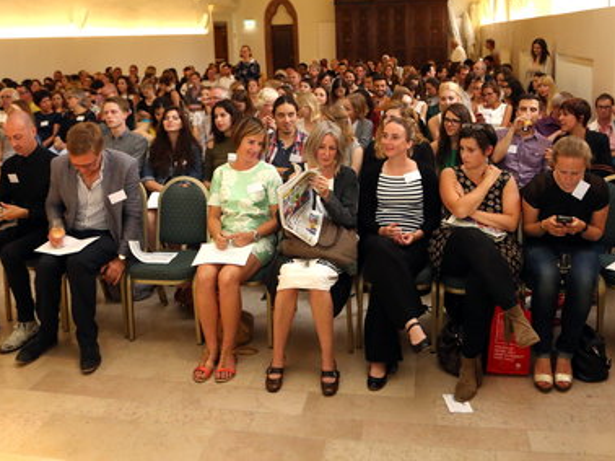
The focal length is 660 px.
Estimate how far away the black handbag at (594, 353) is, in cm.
359.8
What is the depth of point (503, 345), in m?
3.64
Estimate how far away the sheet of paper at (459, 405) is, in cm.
338.5
